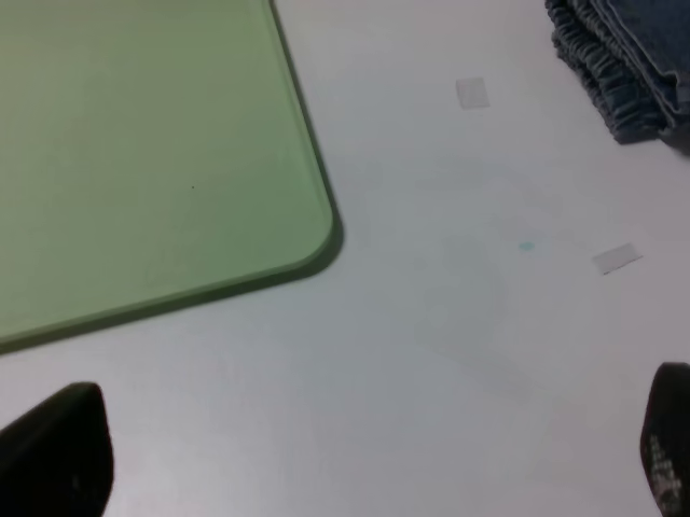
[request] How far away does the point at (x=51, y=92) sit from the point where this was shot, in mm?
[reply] Estimated at 486 mm.
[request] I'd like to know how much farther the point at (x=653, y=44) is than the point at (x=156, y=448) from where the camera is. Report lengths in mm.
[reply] About 59 mm further away.
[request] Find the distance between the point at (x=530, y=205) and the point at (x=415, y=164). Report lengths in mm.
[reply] ~79 mm
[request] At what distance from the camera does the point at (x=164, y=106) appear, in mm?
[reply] I'd estimate 474 mm.
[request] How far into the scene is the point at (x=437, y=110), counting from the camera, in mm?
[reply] Looks like 460 mm.
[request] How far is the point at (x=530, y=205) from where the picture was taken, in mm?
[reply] It's about 416 mm away.
